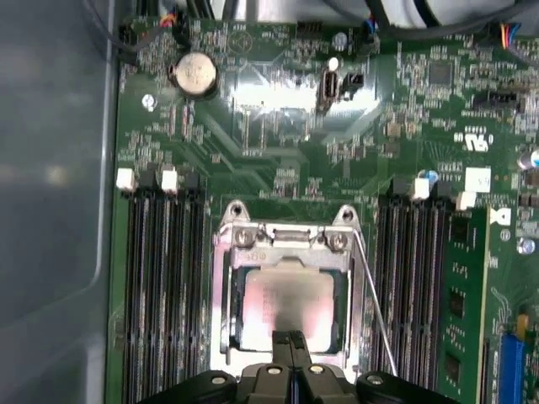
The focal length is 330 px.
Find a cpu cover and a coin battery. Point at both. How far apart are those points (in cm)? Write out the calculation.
Cpu cover: at (290, 255), depth: about 16.1 cm
Coin battery: at (194, 75), depth: about 16.2 cm
Difference in the image plane: about 9.9 cm
Depth difference = 16.2 - 16.1 = 0.1 cm
Distance = sqrt(difference in the image plane^2 + depth difference^2) = sqrt(9.9^2 + 0.1^2) = 9.9 cm
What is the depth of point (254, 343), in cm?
16.1
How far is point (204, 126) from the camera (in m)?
0.168
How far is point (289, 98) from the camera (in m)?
0.168
